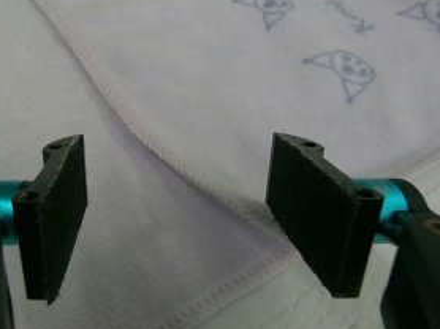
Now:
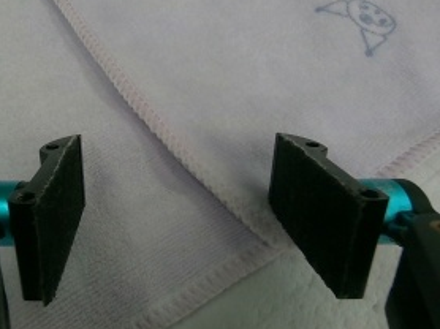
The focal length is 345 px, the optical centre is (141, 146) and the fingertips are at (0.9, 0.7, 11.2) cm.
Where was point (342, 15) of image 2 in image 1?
[326, 66]
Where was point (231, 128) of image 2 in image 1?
[228, 168]
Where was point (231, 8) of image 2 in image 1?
[229, 60]
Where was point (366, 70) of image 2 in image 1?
[346, 116]
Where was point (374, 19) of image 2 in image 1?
[355, 70]
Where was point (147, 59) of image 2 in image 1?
[156, 104]
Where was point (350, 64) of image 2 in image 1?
[332, 110]
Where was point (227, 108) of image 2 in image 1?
[224, 149]
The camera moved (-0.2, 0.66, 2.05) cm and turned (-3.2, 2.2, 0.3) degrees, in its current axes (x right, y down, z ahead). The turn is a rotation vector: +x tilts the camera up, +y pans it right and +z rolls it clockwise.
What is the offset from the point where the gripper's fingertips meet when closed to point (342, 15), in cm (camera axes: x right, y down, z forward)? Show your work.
In image 1: (326, 66)
Lens distortion: small
With the camera's turn undone = (326, 66) rotated by (3.2, -2.2, -0.3) degrees = (311, 46)
Parallax in x = 311 - 342 = -31 px
Pixels from centre = 311 - 141 = 170 px
Depth = (focal length * move right - pixels from centre * move ahead) / parallax = (345 * (-0.2) - 170 * 2.05) / (-31) = (-69 - 348.5) / (-31) = -417.5 / (-31) = 13.5 cm
Right of the camera = (x - centre x) * depth / focal length = (342 - 141) * 13.5 / 345 = 7.9 cm
Down from the camera = (y - centre y) * depth / focal length = (15 - 146) * 13.5 / 345 = -5.1 cm
Offset = (right, down, depth) - fingertips = (7.9, -5.1, 13.5) - (0.9, 0.7, 11.2) = (7.0, -5.8, 2.3) cm
If I closed now, would that point be between the fingertips? no
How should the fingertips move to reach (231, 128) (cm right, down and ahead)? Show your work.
In image 1: (228, 168)
Lens distortion: small
With the camera's turn undone = (228, 168) rotated by (3.2, -2.2, -0.3) degrees = (214, 148)
Parallax in y = 148 - 128 = 20 px
Pixels from centre = 148 - 146 = 2 px
Depth = (focal length * move down - pixels from centre * move ahead) / parallax = (345 * 0.66 - 2 * 2.05) / 20 = (227.7 - 4.1) / 20 = 223.6 / 20 = 11.2 cm
Right of the camera = (x - centre x) * depth / focal length = (231 - 141) * 11.2 / 345 = 2.9 cm
Down from the camera = (y - centre y) * depth / focal length = (128 - 146) * 11.2 / 345 = -0.6 cm
Offset = (right, down, depth) - fingertips = (2.9, -0.6, 11.2) - (0.9, 0.7, 11.2) = (2.0, -1.3, 0.0) cm
If I closed now, would that point be between the fingertips? maybe
